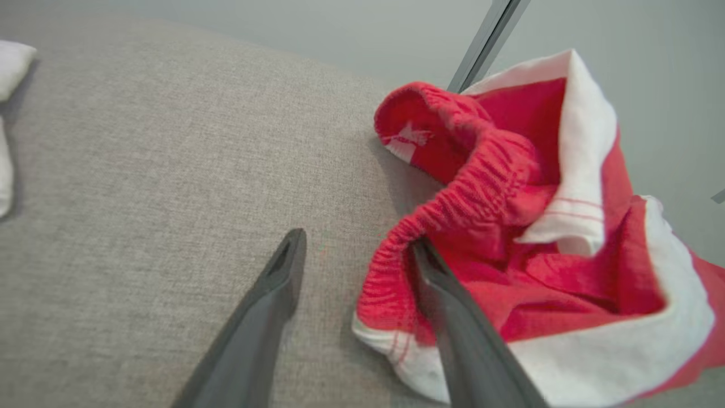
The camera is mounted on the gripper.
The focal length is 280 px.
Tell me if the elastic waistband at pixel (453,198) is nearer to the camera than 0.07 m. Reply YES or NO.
NO
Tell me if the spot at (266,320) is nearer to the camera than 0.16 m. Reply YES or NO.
YES
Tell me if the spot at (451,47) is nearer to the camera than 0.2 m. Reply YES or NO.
NO
